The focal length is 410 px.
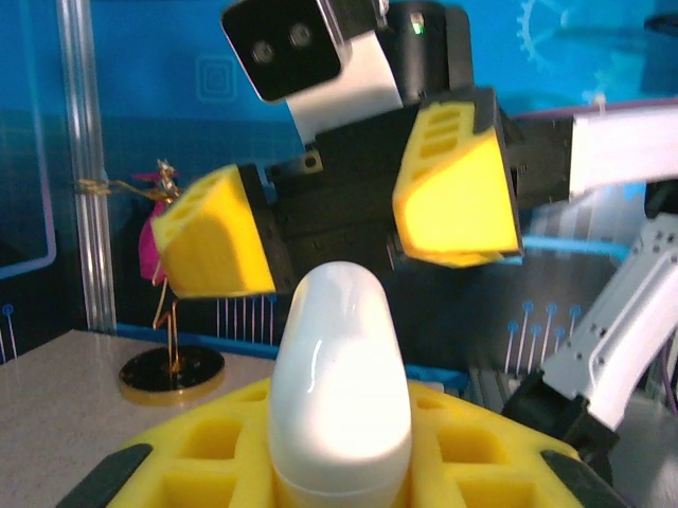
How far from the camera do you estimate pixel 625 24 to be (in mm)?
571

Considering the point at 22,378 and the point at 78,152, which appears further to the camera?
the point at 78,152

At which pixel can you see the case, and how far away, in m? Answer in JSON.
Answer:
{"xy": [339, 381], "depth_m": 0.055}

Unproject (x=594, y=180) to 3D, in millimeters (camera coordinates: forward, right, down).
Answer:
(289, 181, -52)

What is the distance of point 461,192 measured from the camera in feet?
0.336

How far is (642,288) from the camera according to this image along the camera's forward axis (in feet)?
1.178

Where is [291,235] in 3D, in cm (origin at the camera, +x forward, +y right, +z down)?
(20.0, -2.3, -0.9)

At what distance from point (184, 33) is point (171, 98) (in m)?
0.112

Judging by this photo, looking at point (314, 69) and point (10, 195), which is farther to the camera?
point (10, 195)

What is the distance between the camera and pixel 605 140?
0.286m

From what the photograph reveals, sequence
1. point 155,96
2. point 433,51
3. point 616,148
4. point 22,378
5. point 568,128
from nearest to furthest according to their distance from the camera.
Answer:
1. point 433,51
2. point 568,128
3. point 616,148
4. point 22,378
5. point 155,96

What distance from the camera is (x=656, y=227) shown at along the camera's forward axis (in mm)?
379

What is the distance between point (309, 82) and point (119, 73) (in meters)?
0.743

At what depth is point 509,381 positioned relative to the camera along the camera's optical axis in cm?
67.7

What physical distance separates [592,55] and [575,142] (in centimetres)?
43.3

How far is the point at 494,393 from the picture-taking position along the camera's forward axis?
2.108 ft

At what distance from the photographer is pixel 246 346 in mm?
791

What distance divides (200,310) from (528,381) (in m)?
0.612
